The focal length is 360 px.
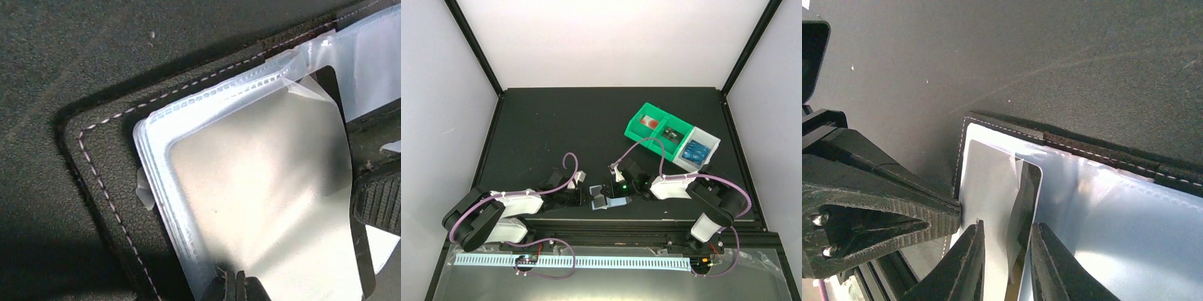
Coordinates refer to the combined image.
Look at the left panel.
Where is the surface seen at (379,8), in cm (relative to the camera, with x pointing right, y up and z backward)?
(7.7, 6.1, -15.3)

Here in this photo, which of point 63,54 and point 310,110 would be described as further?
point 310,110

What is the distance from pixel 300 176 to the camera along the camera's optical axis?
0.102 metres

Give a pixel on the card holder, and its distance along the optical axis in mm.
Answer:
(112, 176), 80 mm

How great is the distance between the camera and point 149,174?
0.264 feet

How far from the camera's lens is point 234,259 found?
92 millimetres

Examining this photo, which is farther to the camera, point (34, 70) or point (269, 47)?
point (269, 47)

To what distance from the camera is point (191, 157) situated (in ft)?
0.275

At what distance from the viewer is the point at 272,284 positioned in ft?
0.330

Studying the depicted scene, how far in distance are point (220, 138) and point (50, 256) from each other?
0.146 feet

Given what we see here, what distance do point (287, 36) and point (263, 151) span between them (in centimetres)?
4.2

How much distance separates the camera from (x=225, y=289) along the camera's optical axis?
80mm

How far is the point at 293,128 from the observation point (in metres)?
0.100

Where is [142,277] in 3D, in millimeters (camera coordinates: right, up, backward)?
(-14, -30, -85)

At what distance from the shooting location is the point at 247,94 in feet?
0.300

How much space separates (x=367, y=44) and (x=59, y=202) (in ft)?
0.364

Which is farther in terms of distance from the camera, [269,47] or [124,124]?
[269,47]
